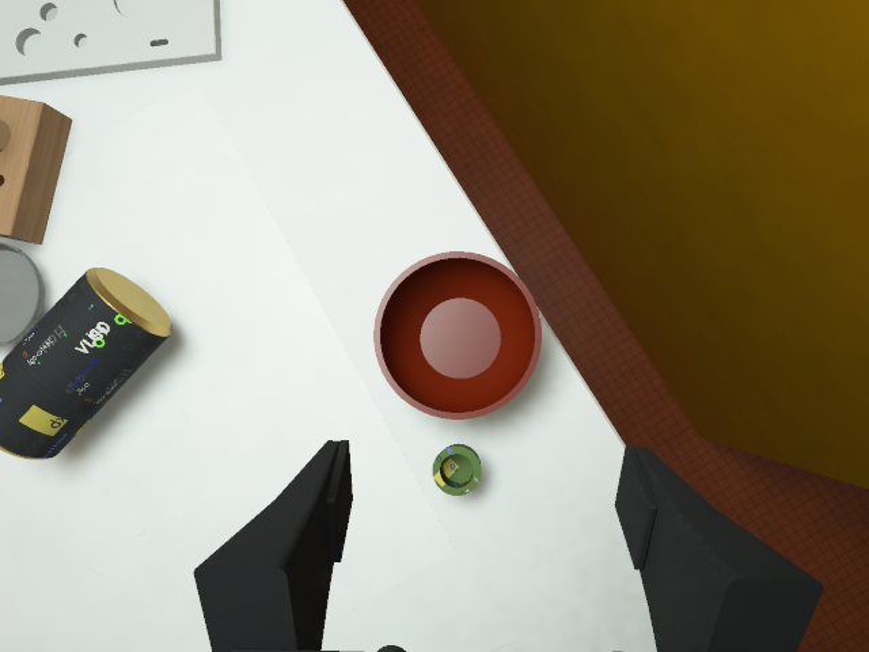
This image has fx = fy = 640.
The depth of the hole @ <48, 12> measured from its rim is 7 mm.
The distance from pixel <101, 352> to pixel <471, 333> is 238 mm.
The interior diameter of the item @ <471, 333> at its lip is 96 mm.
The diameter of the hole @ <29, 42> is 22 mm.
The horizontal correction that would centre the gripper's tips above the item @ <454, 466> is 45 mm.
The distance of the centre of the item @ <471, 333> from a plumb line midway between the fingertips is 52 mm.
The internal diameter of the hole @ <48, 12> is 14 mm.
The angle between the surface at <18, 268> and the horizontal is 0 degrees.
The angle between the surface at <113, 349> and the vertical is 41 degrees.
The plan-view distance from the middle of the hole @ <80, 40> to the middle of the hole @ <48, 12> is 35 mm.
